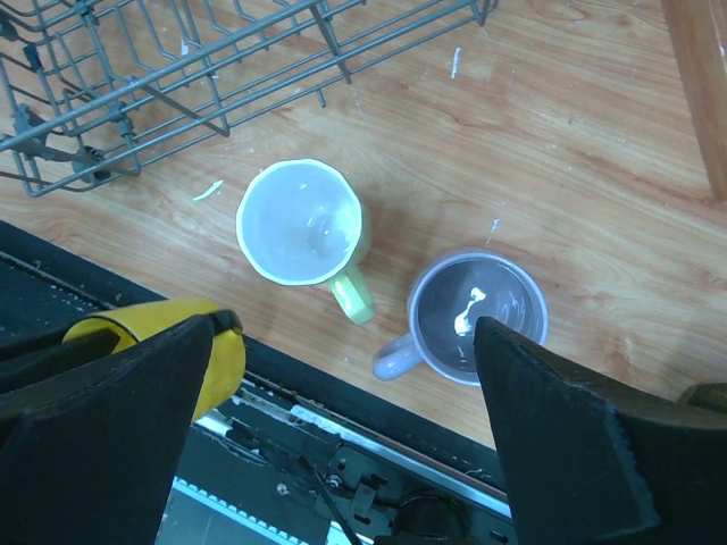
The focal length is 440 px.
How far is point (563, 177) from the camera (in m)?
0.365
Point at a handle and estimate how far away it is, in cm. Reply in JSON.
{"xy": [400, 357], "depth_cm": 31.2}
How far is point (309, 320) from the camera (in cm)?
40.3
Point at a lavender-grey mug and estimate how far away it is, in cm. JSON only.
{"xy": [470, 284], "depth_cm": 37.0}
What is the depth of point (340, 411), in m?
0.421
